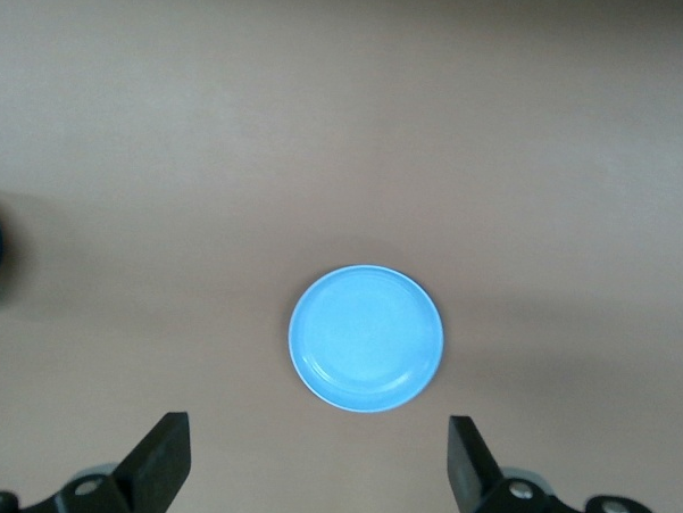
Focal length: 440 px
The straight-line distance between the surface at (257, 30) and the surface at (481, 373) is 52.8cm.
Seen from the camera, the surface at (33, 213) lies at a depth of 60.2cm.
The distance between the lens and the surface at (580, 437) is 58.5cm.
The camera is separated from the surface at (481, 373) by 58.4cm.
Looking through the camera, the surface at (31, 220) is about 60.4cm away.
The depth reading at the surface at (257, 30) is 54.8cm.
